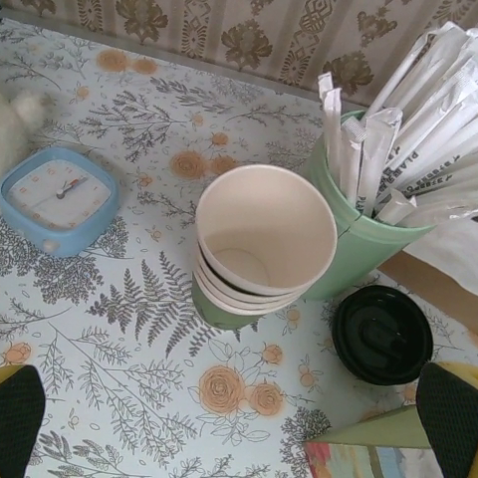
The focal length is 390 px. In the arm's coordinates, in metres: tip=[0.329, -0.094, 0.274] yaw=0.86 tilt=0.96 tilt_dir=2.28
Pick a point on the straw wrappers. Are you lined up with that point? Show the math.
Straw wrappers: pixel (444, 130)
Spot straight below the gripper: (165, 427)
Error right in the picture ≈ 0.158 m
Error up in the picture ≈ 0.165 m
Picture right, in the arm's axes = (cos(yaw), sin(yaw)) = (cos(0.86), sin(0.86)) = (0.652, 0.758)
Picture up, in the arm's axes = (-sin(yaw), cos(yaw)) = (-0.758, 0.652)
Move = error right × picture right + error up × picture up = 0.158 × (0.652, 0.758) + 0.165 × (-0.758, 0.652) = (-0.022, 0.227) m
Goal = tip + move = (0.329, -0.094) + (-0.022, 0.227) = (0.307, 0.133) m
Distance to move = √((-0.022)² + 0.227²) = 0.228 m
Lined up (within 0.02 m)? 0.228 ≥ 0.02, so no
